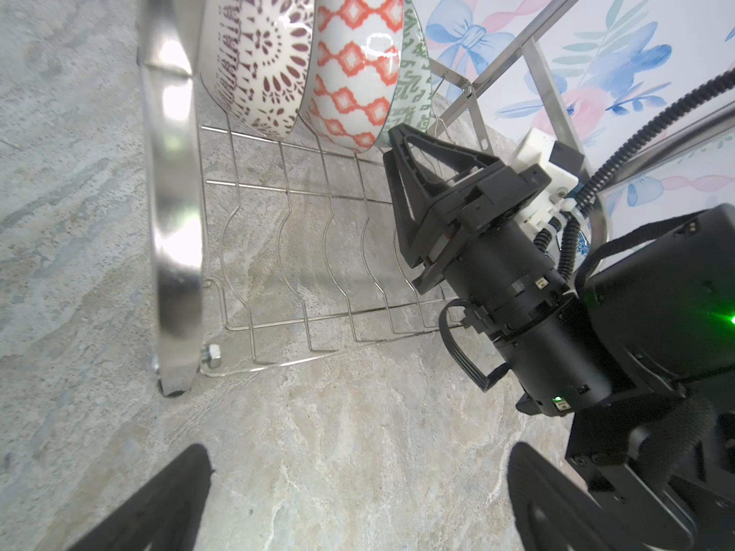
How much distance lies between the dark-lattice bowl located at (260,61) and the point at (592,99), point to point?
62.1 centimetres
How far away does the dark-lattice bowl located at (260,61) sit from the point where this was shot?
16.3 centimetres
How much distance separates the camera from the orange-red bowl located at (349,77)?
18.7 centimetres
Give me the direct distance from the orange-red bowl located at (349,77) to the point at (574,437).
23.9 centimetres
